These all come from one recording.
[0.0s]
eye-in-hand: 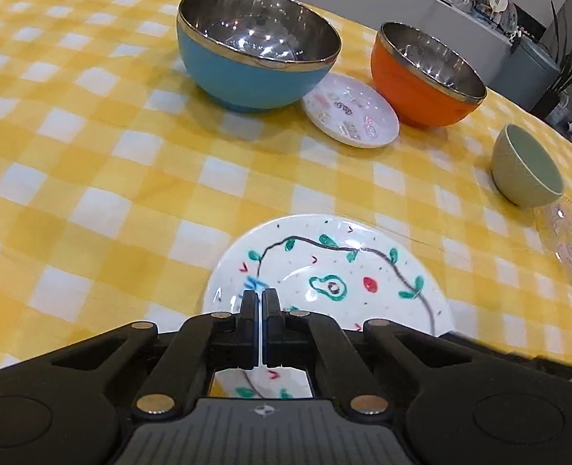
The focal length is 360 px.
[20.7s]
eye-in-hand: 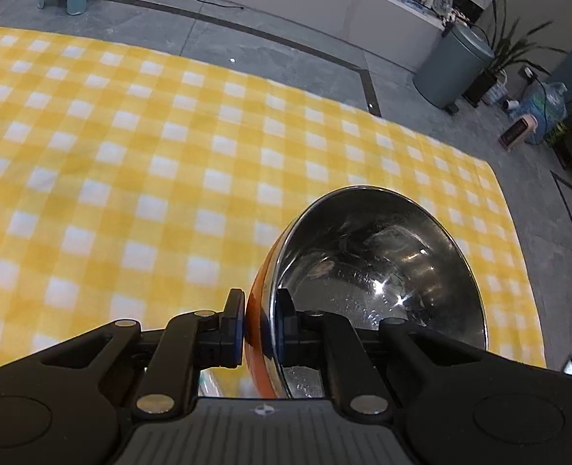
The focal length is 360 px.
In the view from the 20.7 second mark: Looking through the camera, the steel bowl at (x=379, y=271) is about 7.3 inches away.
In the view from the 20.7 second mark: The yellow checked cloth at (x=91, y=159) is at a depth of 13.6 inches.
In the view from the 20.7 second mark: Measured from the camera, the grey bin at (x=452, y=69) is 56.0 inches away.
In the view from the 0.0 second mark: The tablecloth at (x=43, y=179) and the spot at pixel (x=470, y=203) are 13.7 inches apart.
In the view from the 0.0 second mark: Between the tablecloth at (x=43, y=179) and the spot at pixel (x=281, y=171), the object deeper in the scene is the spot at pixel (x=281, y=171).
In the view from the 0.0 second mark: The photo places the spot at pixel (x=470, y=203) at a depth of 12.3 inches.
